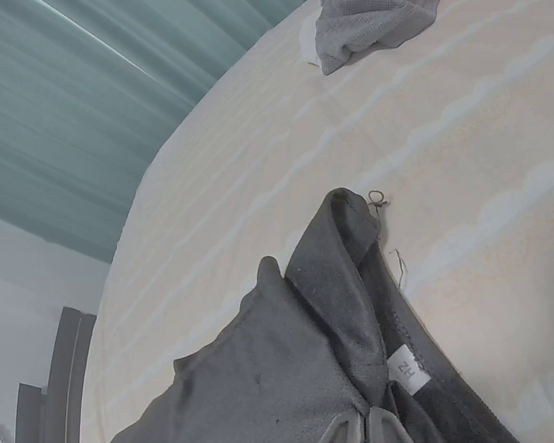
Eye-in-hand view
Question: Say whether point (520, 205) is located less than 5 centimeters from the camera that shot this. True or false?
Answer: false

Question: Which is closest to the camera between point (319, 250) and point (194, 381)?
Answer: point (319, 250)

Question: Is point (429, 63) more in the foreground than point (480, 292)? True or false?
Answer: false

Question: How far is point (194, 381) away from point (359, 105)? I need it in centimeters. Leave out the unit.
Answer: 27

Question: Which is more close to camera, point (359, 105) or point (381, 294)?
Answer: point (381, 294)

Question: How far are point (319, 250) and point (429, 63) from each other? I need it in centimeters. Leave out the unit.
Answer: 19

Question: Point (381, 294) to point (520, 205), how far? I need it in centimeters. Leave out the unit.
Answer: 8

